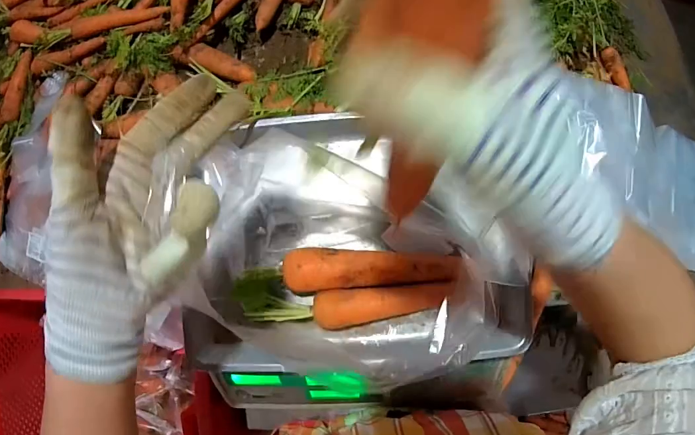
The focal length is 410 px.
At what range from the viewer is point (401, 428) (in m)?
0.257

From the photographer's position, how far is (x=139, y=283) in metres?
0.187

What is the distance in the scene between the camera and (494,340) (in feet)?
1.173

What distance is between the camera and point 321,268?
0.349 meters

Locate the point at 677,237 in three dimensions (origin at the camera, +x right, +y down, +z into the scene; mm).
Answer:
(508, 13, 473)

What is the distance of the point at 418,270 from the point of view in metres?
0.351

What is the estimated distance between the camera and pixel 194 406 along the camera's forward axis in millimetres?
457

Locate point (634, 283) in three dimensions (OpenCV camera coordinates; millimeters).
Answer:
(157, 32, 180)

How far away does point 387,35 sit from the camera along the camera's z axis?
0.114 metres

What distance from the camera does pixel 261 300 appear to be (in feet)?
1.167

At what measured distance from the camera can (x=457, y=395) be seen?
42.3cm

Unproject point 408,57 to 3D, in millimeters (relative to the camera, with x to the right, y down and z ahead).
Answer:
(18, -47, 112)
